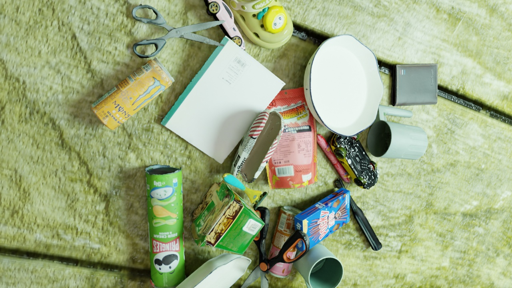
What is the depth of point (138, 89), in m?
0.63
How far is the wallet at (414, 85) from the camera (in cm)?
85.6
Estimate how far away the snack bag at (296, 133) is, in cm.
76.7
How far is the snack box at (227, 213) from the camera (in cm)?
73.4
